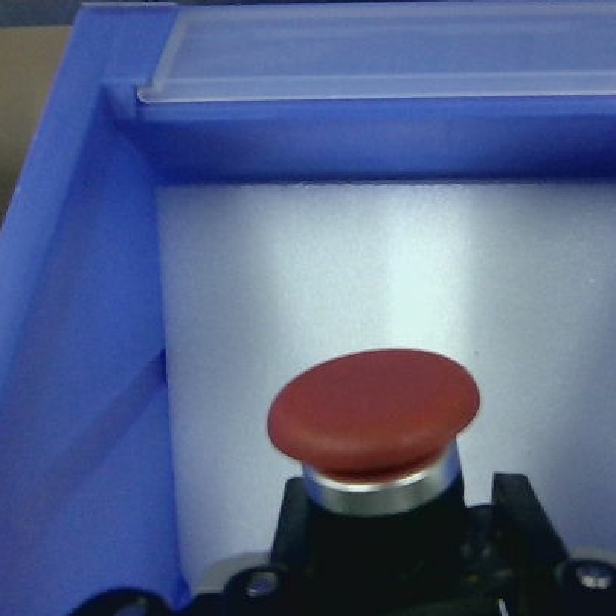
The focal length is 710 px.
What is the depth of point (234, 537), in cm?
23.9
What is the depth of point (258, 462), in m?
0.234
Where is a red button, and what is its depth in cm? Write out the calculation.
Position in the image: (372, 415)
Endpoints: (269, 415), (473, 415)
Apparent size = 473 - 269 = 204 px
True size: about 3.9 cm
Depth = focal length * true size / apparent size = 710 * 3.9 / 204 = 13.6 cm
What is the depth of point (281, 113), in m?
0.178
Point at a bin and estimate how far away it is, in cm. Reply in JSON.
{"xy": [40, 485], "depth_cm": 14.5}
